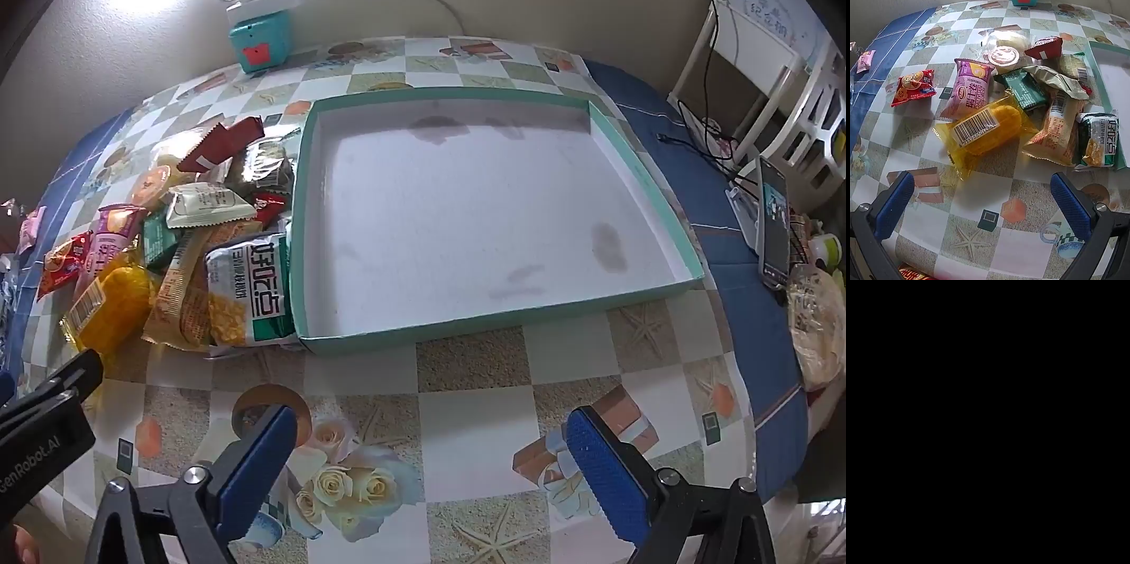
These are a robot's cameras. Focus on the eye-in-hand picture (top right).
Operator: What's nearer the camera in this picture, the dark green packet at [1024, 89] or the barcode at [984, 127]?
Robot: The barcode.
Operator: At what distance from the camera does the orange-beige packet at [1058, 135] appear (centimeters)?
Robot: Roughly 16.2 centimeters.
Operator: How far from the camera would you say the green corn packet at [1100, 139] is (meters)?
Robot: Roughly 0.148 meters.
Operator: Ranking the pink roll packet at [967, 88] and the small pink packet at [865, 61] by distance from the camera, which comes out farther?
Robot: The small pink packet.
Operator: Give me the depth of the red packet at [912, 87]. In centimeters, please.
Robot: Roughly 23.0 centimeters.
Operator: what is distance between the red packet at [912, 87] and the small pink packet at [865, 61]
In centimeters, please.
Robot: Roughly 29.6 centimeters.
